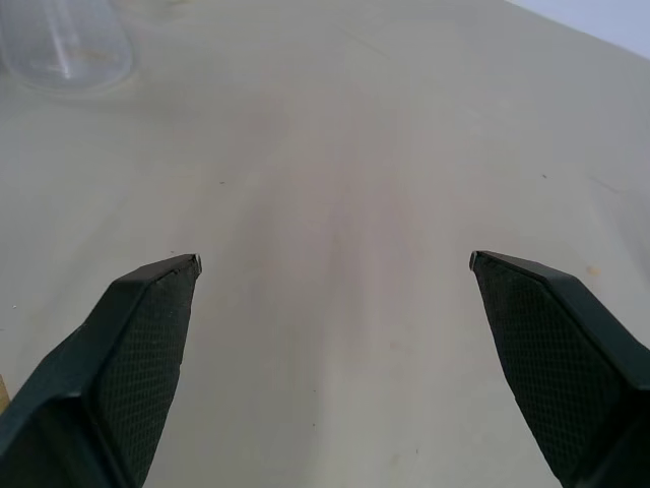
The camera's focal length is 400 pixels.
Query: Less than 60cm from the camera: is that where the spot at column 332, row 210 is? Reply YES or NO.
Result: YES
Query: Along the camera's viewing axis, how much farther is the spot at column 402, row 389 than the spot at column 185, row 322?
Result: 9.4cm
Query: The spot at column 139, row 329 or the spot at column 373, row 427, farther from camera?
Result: The spot at column 373, row 427
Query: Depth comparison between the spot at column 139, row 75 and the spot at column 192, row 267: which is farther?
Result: The spot at column 139, row 75
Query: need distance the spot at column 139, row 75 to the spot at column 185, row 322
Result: 27.2cm
